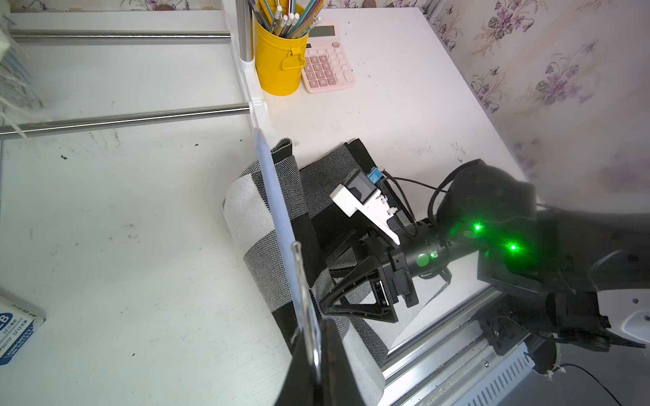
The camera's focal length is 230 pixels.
Estimate the camera's range to the spot at pixel (x=330, y=110). Give it in centimeters. Format: JSON
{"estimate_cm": 47.8}
Estimate the camera's range to the spot at pixel (x=210, y=390). Give it in centimeters. Format: JSON
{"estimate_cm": 28.6}
Estimate the camera's range to the spot at pixel (x=406, y=87). Give it in centimeters. Format: JSON
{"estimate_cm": 56.4}
Estimate the camera's range to the spot at pixel (x=256, y=250). Give it in centimeters. Format: JSON
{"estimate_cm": 27.5}
Estimate the camera's range to the spot at pixel (x=506, y=322). Give it in centimeters. Format: JSON
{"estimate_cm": 41.2}
Estimate the camera's range to the spot at pixel (x=491, y=28). Give it in centimeters. Format: JSON
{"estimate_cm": 63.0}
